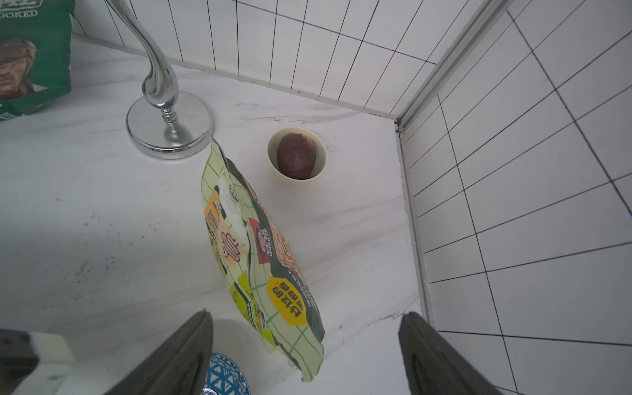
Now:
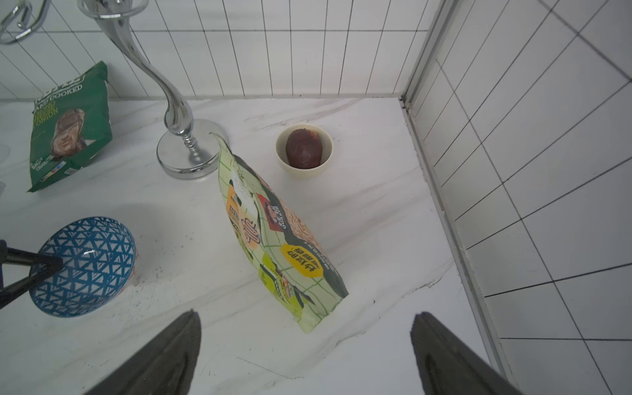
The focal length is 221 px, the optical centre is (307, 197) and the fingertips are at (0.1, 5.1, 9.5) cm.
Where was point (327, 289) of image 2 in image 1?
[311, 341]
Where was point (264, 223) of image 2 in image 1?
[254, 257]
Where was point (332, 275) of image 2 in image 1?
[312, 313]
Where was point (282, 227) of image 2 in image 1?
[269, 256]
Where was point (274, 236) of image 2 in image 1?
[262, 271]
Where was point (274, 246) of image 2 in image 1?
[261, 286]
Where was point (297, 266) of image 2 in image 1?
[282, 311]
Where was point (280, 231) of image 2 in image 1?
[268, 261]
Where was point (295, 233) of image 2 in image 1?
[279, 259]
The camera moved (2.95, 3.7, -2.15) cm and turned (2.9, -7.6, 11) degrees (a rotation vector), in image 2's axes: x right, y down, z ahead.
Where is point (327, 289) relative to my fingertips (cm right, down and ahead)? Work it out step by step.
In image 1: (311, 341)
Lens distortion: small
Without the rotation = (311, 341) rotated by (-2.9, 7.6, -11) degrees = (371, 354)
Shift in y = 354 - 289 = 65 px
Pixels from centre = 354 - 197 = 157 px
Depth = (focal length × move down - pixels from centre × move ahead) / shift = (221 × 3.7 - 157 × (-2.15)) / 65 = (817.7 - (-337.55)) / 65 = 1155.25 / 65 = 17.8 cm
Right of the camera ≈ 1.6 cm
Down from the camera ≈ 6.9 cm
Offset = (right, down, depth) - fingertips = (1.6, 6.9, 17.8) - (0.1, 5.1, 9.5) = (1.5, 1.8, 8.3) cm
Between the fingers? no
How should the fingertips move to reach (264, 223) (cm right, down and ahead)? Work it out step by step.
In image 1: (254, 257)
Lens distortion: small
Without the rotation = (254, 257) rotated by (-2.9, 7.6, -11) degrees = (297, 274)
Shift in y = 274 - 223 = 51 px
Pixels from centre = 274 - 197 = 77 px
Depth = (focal length × move down - pixels from centre × move ahead) / shift = (221 × 3.7 - 77 × (-2.15)) / 51 = (817.7 - (-165.55)) / 51 = 983.25 / 51 = 19.3 cm
Right of the camera ≈ -3.8 cm
Down from the camera ≈ 2.1 cm
Offset = (right, down, depth) - fingertips = (-3.8, 2.1, 19.3) - (0.1, 5.1, 9.5) = (-3.9, -3.0, 9.8) cm
Between the fingers? no
